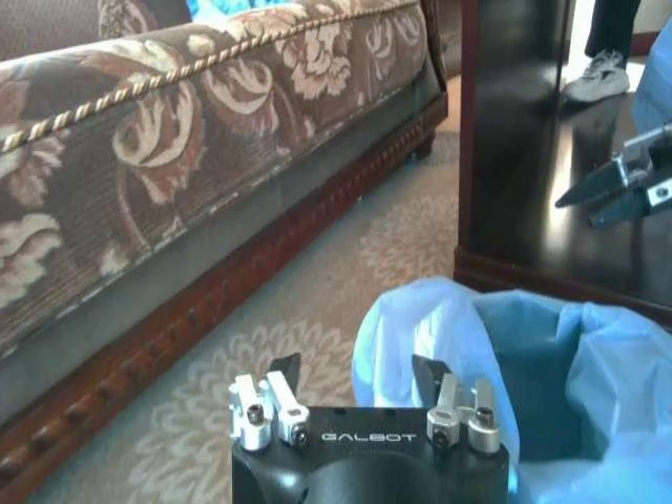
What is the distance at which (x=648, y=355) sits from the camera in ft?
0.784

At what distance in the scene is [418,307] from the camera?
0.852 ft

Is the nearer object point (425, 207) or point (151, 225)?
point (151, 225)

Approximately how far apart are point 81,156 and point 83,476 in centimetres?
42.4

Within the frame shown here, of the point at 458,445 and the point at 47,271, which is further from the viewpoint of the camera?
the point at 47,271

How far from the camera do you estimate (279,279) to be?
0.910m

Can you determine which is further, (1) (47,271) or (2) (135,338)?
(2) (135,338)

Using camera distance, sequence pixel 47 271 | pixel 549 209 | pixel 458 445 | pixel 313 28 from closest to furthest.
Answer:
pixel 458 445, pixel 47 271, pixel 313 28, pixel 549 209

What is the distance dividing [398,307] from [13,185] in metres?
0.424

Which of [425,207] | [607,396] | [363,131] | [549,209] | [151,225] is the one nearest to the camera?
[607,396]

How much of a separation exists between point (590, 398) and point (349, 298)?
0.586 metres

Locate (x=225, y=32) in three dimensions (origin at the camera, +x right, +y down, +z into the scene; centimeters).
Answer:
(-19.7, -28.3, 57.9)

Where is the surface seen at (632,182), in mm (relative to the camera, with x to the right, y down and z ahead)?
(277, -51, 322)

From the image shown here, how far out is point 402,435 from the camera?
0.124m

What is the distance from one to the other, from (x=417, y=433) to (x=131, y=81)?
510mm

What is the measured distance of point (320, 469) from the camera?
0.360 ft

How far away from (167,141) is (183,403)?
384 millimetres

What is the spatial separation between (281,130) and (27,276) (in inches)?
15.81

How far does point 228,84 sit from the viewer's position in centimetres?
55.7

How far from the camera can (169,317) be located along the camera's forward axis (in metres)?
0.599

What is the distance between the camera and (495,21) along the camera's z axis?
664mm

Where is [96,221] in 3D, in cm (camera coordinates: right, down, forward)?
(-30.7, -3.1, 42.6)

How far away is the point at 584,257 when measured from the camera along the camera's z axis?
659mm
